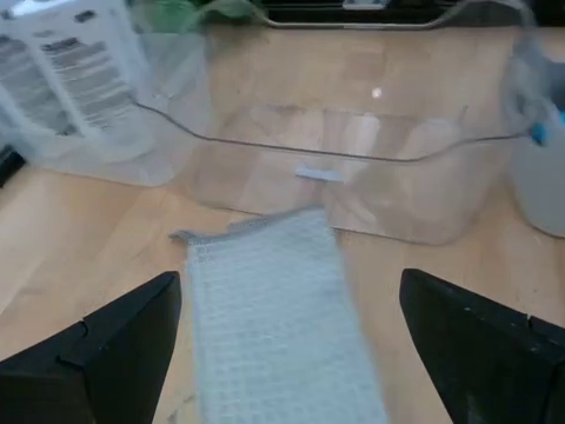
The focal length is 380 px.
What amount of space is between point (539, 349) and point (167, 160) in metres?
0.33

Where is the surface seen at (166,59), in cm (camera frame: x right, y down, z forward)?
(-9.5, -12.5, 30.6)

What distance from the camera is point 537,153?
26.9 cm

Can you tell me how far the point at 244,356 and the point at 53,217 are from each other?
23.4cm

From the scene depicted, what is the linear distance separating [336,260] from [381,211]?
3.02 inches

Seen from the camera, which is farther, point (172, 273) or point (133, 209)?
point (133, 209)

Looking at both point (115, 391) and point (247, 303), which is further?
point (247, 303)

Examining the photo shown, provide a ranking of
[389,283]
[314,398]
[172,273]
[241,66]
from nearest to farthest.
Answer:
[172,273] → [314,398] → [389,283] → [241,66]

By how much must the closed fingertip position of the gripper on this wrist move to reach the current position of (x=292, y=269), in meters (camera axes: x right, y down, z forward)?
(0.005, 0.018, 0.143)

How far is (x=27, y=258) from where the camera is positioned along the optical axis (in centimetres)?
30.8

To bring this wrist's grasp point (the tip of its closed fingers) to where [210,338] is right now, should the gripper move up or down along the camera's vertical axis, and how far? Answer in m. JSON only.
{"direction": "down", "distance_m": 0.060}

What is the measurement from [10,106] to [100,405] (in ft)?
1.23

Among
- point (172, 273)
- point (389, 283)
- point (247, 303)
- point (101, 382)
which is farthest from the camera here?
point (389, 283)

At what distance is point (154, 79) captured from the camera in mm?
290

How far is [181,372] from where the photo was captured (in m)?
0.24

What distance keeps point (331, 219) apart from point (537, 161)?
0.475ft

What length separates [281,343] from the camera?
8.90 inches

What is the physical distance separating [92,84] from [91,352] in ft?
1.01

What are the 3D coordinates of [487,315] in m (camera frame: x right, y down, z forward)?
(0.040, 0.020, 0.078)

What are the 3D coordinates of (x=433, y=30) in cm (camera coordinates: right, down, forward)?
(18.5, -22.4, 48.5)

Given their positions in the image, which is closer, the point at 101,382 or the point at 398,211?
the point at 101,382

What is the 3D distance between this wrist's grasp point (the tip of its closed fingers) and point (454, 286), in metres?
0.04

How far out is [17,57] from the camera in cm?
30.9

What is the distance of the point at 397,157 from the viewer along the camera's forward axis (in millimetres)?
346

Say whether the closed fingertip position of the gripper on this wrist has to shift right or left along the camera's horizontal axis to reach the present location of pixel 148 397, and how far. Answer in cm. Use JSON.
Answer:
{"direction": "left", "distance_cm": 3.1}

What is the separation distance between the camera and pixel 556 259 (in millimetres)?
269

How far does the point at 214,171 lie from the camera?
1.168 ft
